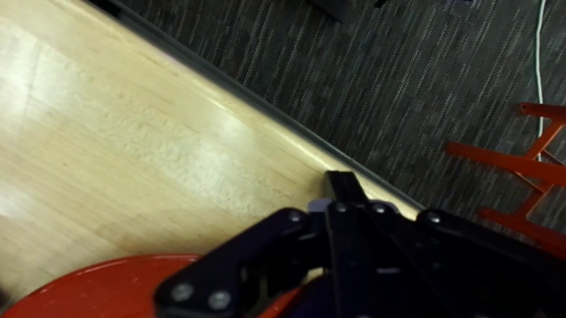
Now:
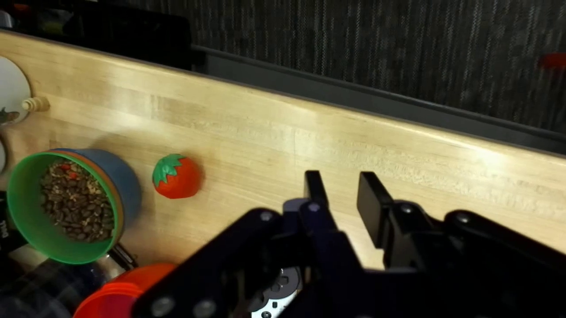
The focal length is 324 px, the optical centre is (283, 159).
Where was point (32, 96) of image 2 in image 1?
out of view
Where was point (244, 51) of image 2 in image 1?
[166, 27]
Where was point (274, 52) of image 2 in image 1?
[199, 40]
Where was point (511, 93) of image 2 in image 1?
[413, 167]
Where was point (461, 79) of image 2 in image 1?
[374, 138]
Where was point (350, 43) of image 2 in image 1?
[282, 63]
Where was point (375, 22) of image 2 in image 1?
[312, 51]
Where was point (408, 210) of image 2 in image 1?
on the gripper
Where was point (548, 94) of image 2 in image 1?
[442, 179]
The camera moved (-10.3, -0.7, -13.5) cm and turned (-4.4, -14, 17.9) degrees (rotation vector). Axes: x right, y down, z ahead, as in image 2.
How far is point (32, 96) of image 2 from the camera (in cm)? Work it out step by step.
Same point in image 1: out of view, so can't triangulate
Depth by eye: about 36.1 cm
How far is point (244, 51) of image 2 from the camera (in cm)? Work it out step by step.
Same point in image 1: (166, 27)
Lens distortion: small
Without the rotation = (166, 27) rotated by (4.4, 14, -17.9) degrees = (210, 37)
Parallax in x = 210 - 244 = -34 px
Pixels from centre = 210 - 283 = -73 px
Depth = (focal length * move right - pixels from centre * move ahead) / parallax = (324 * (-10.3) - (-73) * (-13.5)) / (-34) = (-3337.2 - 985.5) / (-34) = -4322.7 / (-34) = 127.1 cm
